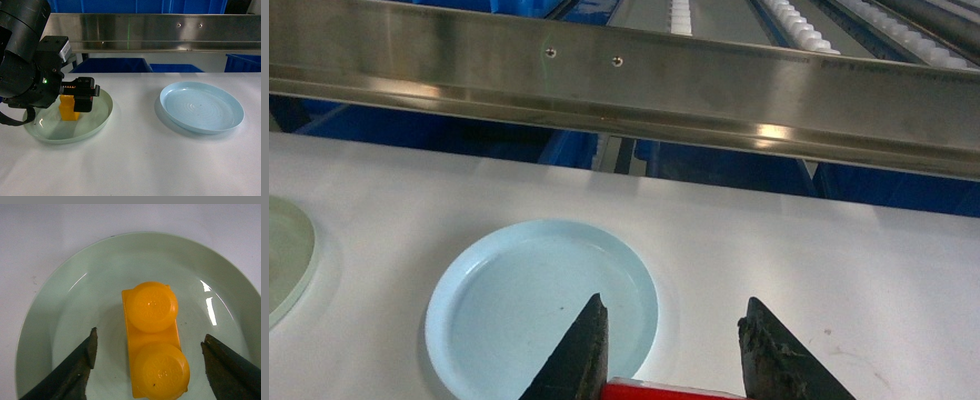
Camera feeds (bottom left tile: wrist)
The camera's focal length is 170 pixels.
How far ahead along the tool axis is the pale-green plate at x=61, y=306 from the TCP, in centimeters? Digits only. 3.8
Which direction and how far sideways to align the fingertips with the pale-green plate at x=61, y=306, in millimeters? left by 66
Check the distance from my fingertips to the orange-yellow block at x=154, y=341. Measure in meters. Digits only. 0.013
